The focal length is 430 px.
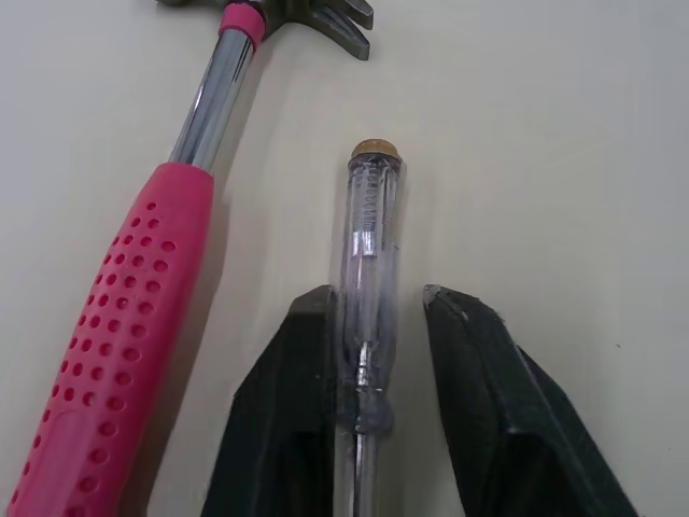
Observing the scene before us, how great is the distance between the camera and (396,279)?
0.099 m

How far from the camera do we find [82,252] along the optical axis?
10.2cm

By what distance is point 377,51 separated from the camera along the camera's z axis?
0.420 feet

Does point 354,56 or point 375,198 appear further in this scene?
point 354,56

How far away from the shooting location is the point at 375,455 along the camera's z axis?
84 mm

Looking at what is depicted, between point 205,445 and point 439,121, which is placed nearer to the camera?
point 205,445

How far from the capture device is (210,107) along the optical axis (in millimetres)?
108

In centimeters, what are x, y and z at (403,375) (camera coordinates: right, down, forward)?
(1.2, 2.5, 9.4)

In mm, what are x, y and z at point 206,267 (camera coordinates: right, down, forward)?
(-34, 2, 103)

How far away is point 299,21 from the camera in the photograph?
0.129 metres

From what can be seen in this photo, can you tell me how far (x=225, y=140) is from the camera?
11.5cm

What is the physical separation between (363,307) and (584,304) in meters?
0.054

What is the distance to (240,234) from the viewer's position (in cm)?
10.6

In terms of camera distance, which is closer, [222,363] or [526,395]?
[526,395]

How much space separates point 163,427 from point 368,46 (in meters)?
0.114

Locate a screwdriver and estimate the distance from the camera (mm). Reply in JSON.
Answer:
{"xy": [368, 238], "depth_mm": 97}

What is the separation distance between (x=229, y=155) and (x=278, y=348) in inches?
2.46

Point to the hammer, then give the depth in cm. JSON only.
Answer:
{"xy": [130, 324], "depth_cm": 8.1}

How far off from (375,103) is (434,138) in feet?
0.065
